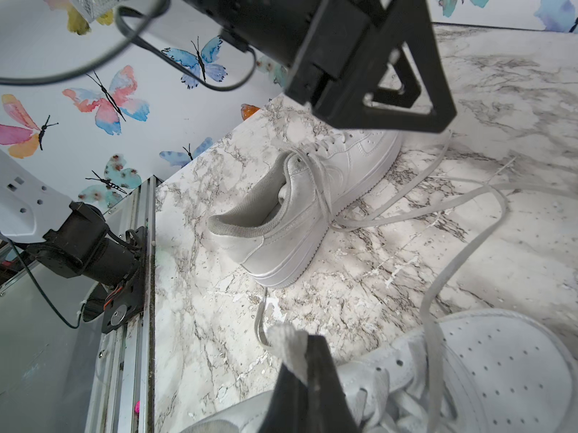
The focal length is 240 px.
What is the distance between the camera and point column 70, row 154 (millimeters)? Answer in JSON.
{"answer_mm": 583}
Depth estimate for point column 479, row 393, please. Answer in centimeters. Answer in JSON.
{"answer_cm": 12.8}
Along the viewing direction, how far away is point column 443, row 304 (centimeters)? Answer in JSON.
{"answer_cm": 21.2}
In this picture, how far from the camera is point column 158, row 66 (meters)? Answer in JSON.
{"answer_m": 0.565}
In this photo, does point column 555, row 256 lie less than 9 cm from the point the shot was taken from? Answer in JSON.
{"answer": false}
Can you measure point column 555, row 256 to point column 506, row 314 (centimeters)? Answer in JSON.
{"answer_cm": 9.7}
